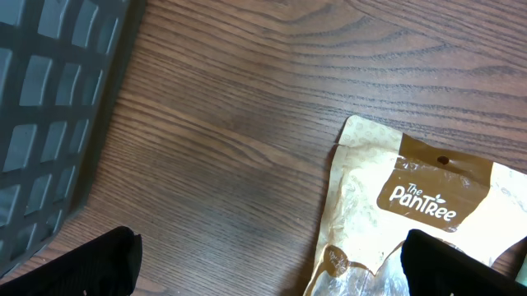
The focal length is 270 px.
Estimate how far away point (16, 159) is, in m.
0.142
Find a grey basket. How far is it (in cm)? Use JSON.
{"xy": [61, 38], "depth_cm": 14.2}
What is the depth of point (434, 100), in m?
0.214
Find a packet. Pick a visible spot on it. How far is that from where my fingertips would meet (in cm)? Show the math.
Where the fingertips would meet: at (262, 243), depth: about 9.5 cm
Packet: at (407, 185), depth: about 20.5 cm
Ahead = object depth - fingertip depth = 20.5 - 9.5 = 11.0 cm
Right of the fingertips: about 11.0 cm
Down from the fingertips: about -0.6 cm
Distance = sqrt(ahead^2 + right^2 + down^2) = sqrt(11.0^2 + 11.0^2 + (-0.6)^2) = 15.6 cm
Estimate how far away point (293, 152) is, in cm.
23.0
